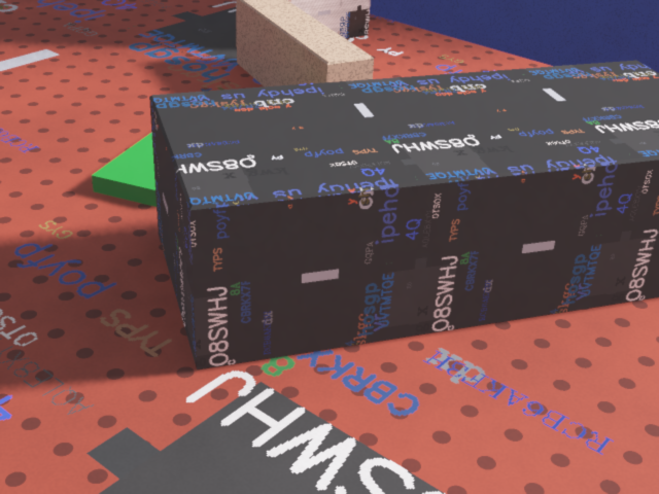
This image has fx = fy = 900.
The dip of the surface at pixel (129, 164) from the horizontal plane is 0°.
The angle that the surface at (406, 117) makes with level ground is 0°.
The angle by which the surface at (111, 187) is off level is 90°.
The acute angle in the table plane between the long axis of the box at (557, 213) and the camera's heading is 71°.
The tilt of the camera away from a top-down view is 59°.
